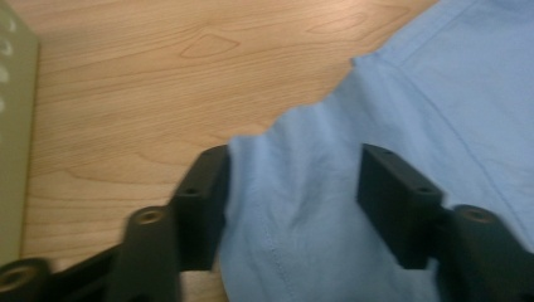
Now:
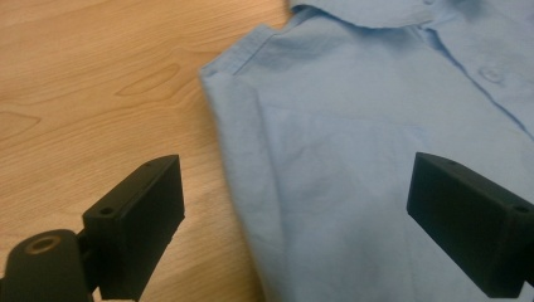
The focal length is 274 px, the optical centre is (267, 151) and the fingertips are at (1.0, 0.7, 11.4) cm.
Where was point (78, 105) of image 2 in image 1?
[272, 36]
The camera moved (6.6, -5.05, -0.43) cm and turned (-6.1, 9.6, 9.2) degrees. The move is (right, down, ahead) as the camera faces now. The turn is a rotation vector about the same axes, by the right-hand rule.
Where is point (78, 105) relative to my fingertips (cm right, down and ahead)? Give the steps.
Same point in image 1: (272, 36)
Lens distortion: small
Without the rotation = (272, 36) rotated by (6.1, -9.6, -9.2) degrees = (203, 2)
Shift in x = 203 - 78 = 125 px
Pixels from centre = 203 - 267 = -64 px
Depth = (focal length × move right - pixels from centre × move ahead) / shift = (274 × 6.6 - (-64) × (-0.43)) / 125 = (1808.4 - 27.52) / 125 = 1780.88 / 125 = 14.2 cm
Right of the camera = (x - centre x) × depth / focal length = (78 - 267) × 14.2 / 274 = -9.8 cm
Down from the camera = (y - centre y) × depth / focal length = (105 - 151) × 14.2 / 274 = -2.4 cm
From the fingertips = (right, down, depth) - fingertips = (-9.8, -2.4, 14.2) - (1.0, 0.7, 11.4) = (-10.8, -3.1, 2.8) cm
Is that point where the fingertips would close? no
